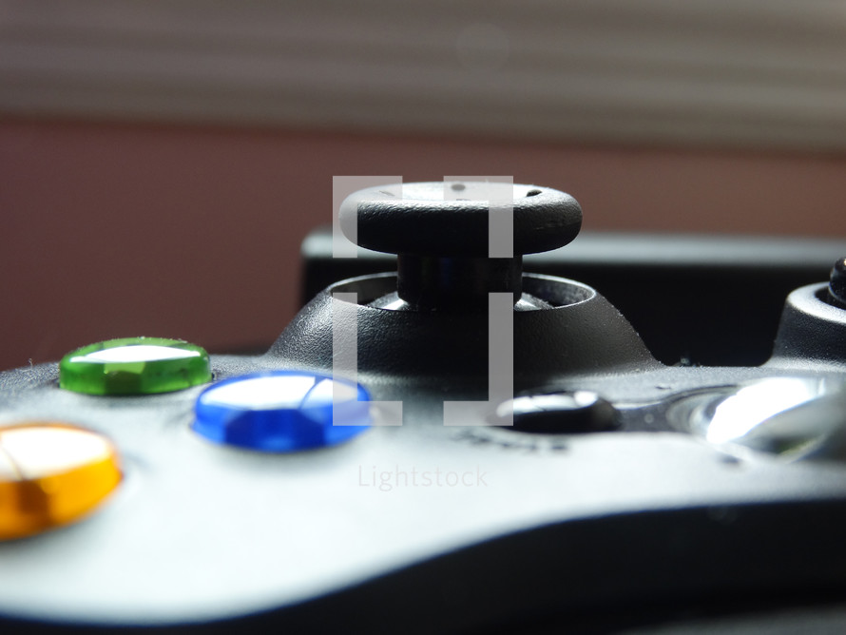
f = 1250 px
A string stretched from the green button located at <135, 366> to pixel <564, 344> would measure 3 centimetres.
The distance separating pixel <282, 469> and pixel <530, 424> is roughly 2 centimetres.
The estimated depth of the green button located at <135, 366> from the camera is 9 centimetres.
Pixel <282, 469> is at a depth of 8 centimetres.
